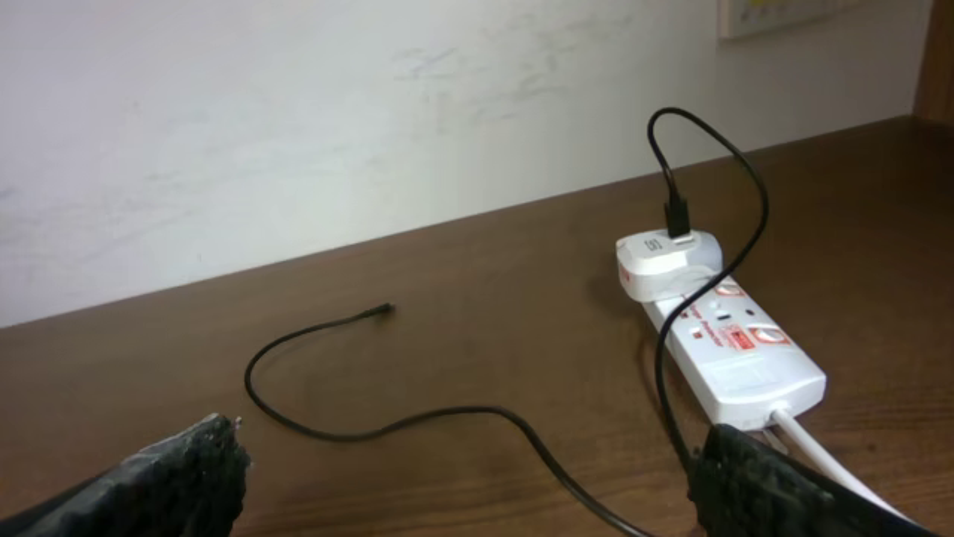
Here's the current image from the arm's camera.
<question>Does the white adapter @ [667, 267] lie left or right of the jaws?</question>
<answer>right</answer>
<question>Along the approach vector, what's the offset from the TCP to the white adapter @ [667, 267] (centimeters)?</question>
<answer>23.9 centimeters</answer>
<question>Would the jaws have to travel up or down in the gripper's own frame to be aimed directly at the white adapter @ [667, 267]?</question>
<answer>down</answer>
